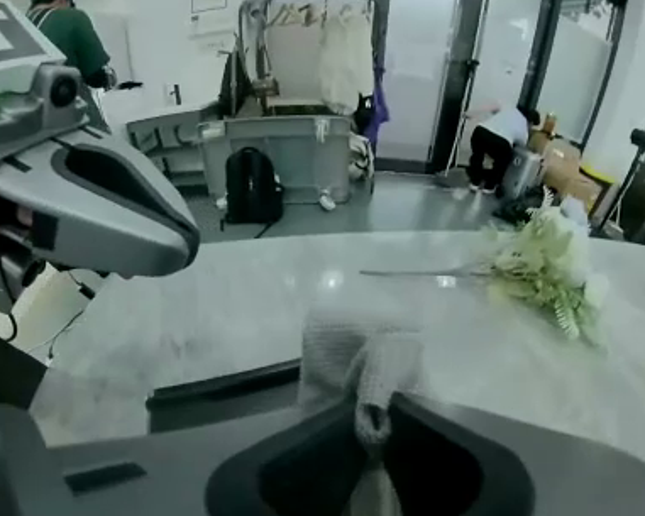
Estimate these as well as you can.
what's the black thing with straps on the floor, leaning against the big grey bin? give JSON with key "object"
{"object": "backpack"}
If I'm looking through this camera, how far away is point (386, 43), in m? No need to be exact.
1.8 m
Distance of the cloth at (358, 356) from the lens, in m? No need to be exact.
0.1 m
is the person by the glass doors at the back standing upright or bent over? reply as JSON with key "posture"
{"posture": "bent over"}
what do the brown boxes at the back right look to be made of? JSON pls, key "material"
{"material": "cardboard"}
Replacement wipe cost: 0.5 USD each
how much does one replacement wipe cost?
One replacement wipe costs 0.5 USD.
